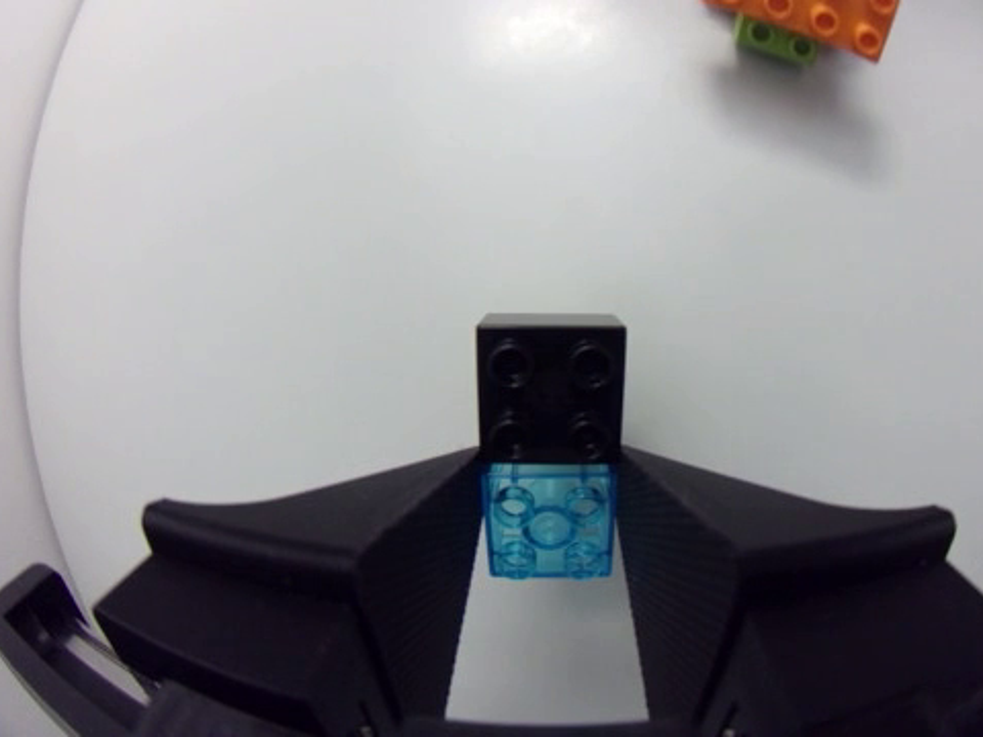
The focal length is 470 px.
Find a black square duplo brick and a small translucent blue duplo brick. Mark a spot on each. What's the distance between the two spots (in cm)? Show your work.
Black square duplo brick: at (551, 357), depth ≈ 10.5 cm
Small translucent blue duplo brick: at (547, 500), depth ≈ 10.3 cm
Difference in the image plane ≈ 3.3 cm
Depth difference = 10.5 - 10.3 = 0.2 cm
Straight-line distance = √(difference in the image plane² + depth difference²) = √(3.3² + 0.2²) = 3.3 cm
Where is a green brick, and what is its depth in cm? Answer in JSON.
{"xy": [760, 37], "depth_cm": 12.6}
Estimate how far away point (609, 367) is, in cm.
10.4
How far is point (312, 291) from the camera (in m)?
0.18
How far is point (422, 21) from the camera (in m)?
0.16
